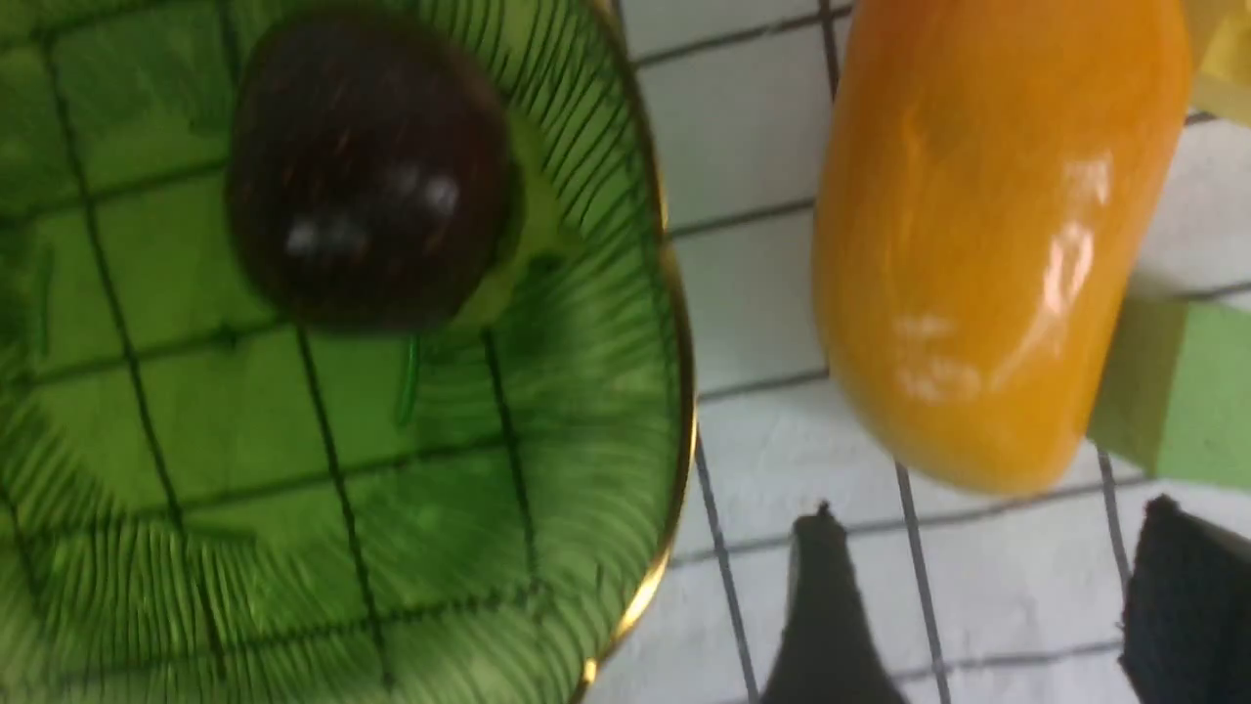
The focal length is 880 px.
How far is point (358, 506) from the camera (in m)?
0.248
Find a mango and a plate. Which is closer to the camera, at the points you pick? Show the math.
Mango: pixel (997, 235), depth ≈ 16.9 cm
Plate: pixel (684, 421), depth ≈ 19.3 cm
Comparison: 16.9 < 19.3
Closer: mango
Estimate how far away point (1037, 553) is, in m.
0.229
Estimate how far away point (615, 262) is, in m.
0.212
